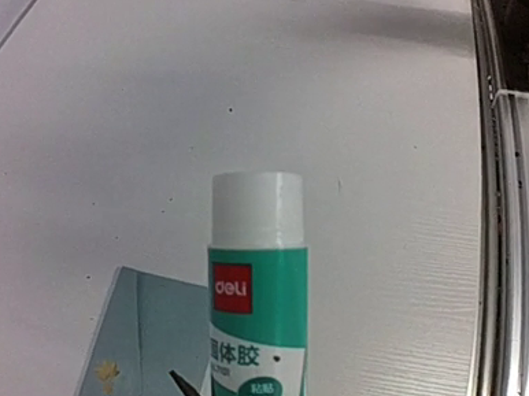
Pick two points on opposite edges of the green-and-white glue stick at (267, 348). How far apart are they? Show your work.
Real size ≈ 1.7 cm
Edges: (212, 350), (305, 348)
Size in pixels = √((305 - 212)² + (350 - 348)²) = 93 px
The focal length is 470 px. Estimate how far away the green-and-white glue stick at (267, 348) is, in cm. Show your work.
Depth = focal length × real size / size in pixels = 470 × 1.7 / 93 = 8.6 cm
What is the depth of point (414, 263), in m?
0.417
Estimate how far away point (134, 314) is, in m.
0.416
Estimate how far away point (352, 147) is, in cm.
48.8
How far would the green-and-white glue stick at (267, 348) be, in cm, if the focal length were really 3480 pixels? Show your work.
Depth = focal length × real size / size in pixels = 3480 × 1.7 / 93 = 63.6 cm
